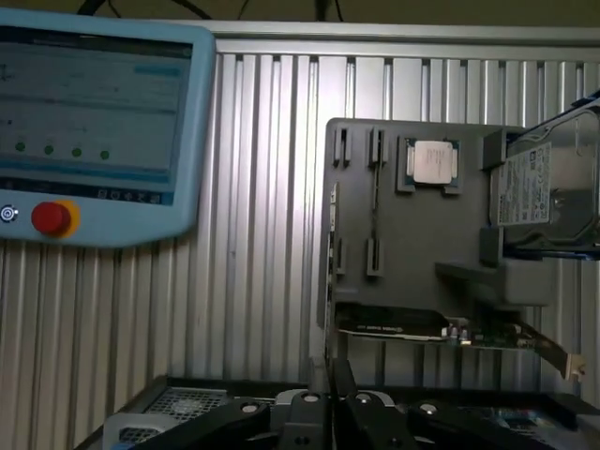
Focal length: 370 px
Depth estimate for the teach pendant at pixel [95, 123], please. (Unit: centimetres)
36.3 cm
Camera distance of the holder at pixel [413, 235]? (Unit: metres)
0.376 m
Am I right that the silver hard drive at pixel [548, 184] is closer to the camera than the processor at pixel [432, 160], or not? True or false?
true
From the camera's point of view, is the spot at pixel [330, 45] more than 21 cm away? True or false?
true
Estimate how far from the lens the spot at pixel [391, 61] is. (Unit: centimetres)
39.5 cm
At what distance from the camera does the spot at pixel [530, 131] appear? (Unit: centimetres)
31.1 cm
